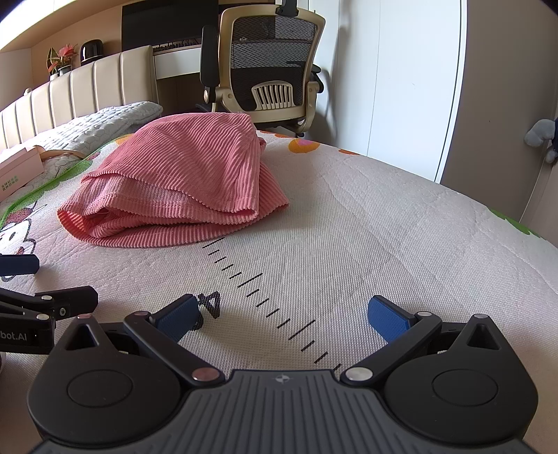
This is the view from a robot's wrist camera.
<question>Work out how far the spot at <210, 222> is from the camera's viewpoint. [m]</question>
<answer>0.207 metres</answer>
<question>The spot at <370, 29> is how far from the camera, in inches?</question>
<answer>25.8 inches</answer>
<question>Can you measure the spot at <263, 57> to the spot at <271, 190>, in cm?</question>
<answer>93.0 centimetres</answer>
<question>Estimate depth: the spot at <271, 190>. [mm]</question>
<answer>230 millimetres</answer>
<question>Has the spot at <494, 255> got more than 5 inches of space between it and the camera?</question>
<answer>yes</answer>
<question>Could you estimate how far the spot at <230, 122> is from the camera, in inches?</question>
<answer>10.6 inches</answer>
